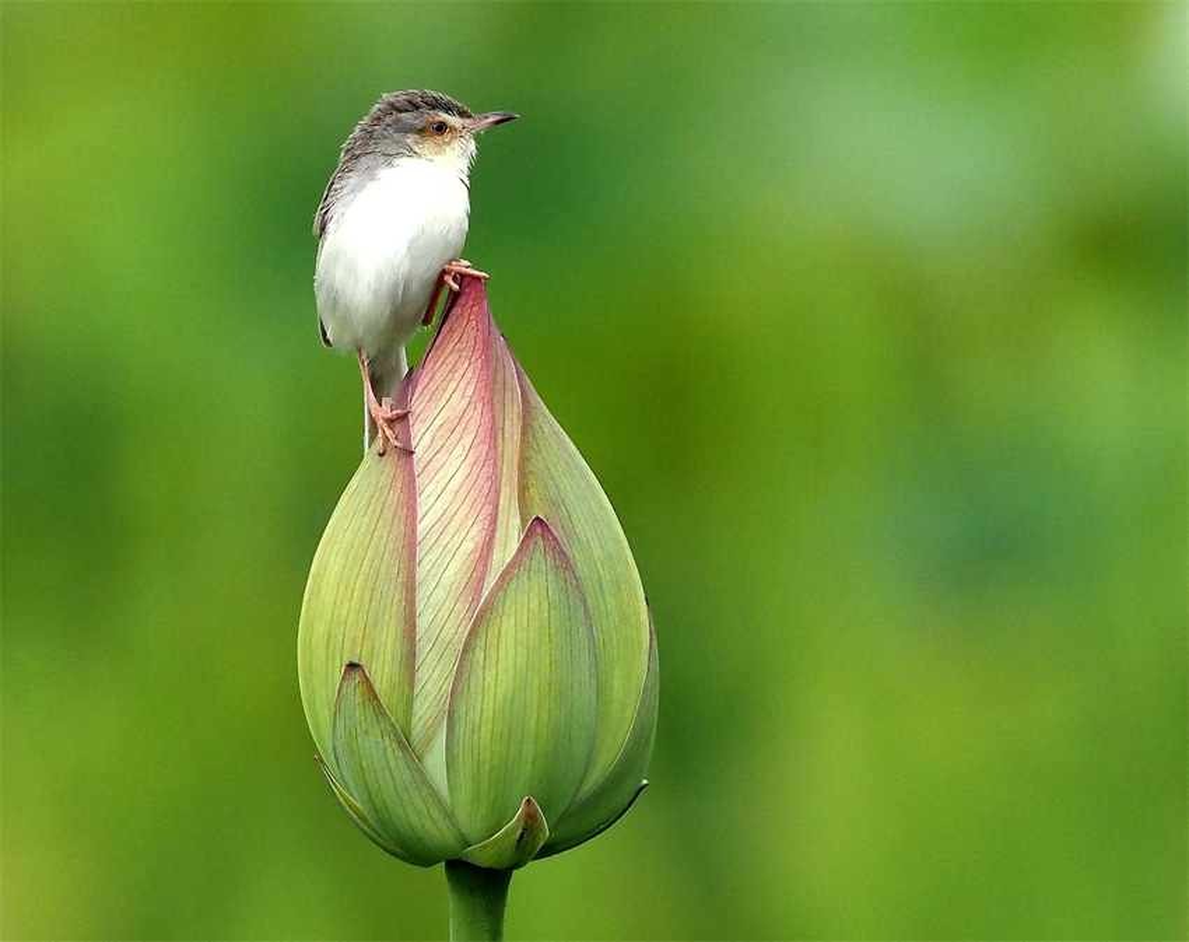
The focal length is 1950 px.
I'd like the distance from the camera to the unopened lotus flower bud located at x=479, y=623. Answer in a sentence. The unopened lotus flower bud located at x=479, y=623 has a depth from the camera of 38.3cm.
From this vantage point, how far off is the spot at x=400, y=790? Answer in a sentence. Along the camera's viewing axis, the spot at x=400, y=790 is 38.1cm out.
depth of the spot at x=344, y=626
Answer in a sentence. The estimated depth of the spot at x=344, y=626 from the camera is 39.0cm.
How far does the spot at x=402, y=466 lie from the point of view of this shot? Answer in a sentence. The spot at x=402, y=466 has a depth from the camera of 40.2cm.
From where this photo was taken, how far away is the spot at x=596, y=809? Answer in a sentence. From the look of it, the spot at x=596, y=809 is 39.3cm from the camera.
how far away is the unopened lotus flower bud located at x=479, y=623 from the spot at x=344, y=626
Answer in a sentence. In the real scene, the spot at x=344, y=626 and the unopened lotus flower bud located at x=479, y=623 are separated by 2.8cm, point to point.
